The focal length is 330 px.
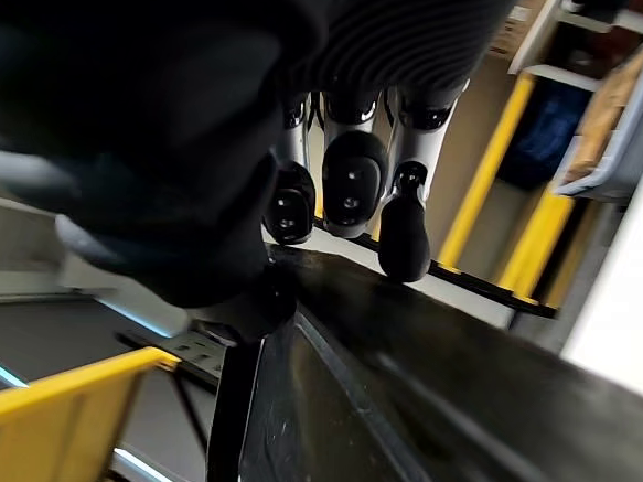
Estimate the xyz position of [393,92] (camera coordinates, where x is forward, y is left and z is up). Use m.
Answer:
(0.108, -0.023, 0.048)

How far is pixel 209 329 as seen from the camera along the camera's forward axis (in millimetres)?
83

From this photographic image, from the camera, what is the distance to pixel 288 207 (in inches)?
4.70

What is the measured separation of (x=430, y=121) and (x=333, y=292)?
0.214ft

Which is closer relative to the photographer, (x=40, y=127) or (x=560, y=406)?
(x=40, y=127)

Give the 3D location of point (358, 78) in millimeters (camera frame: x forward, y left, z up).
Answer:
(72, -8, 34)

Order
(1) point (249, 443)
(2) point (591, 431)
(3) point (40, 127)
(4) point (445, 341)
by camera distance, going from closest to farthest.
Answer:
(3) point (40, 127) < (2) point (591, 431) < (4) point (445, 341) < (1) point (249, 443)

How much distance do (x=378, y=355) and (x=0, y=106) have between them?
7.9 cm

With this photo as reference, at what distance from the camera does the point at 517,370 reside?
0.084 m

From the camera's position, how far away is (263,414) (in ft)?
0.465

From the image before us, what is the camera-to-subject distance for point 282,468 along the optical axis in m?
0.124

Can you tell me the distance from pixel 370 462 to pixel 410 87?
0.087 meters

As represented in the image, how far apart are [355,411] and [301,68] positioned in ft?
0.223

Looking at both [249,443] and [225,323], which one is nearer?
[225,323]

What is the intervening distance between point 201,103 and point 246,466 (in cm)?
17.5

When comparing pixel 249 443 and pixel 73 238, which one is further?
pixel 249 443

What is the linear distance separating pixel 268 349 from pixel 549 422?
0.090m

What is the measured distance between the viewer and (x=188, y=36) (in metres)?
0.044

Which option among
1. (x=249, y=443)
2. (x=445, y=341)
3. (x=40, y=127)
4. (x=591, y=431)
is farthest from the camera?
(x=249, y=443)

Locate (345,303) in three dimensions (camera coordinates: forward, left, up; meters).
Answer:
(0.096, -0.007, -0.019)

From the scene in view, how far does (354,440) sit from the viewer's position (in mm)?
73

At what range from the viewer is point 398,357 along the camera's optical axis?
7.6 centimetres

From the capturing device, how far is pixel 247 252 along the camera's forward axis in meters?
0.072
